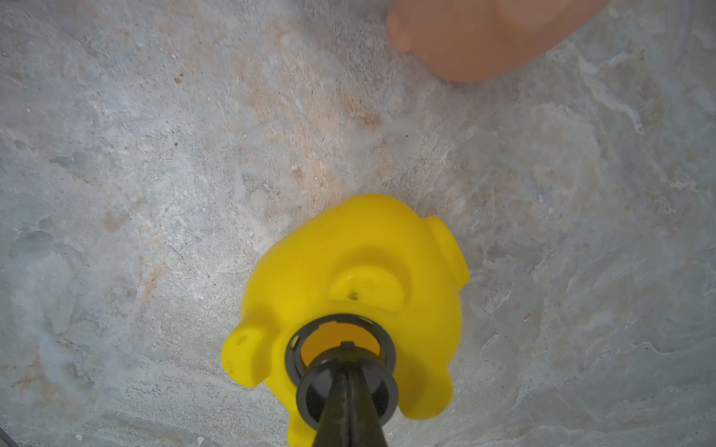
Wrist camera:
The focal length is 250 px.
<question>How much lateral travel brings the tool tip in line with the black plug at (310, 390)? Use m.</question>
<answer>0.014 m left</answer>
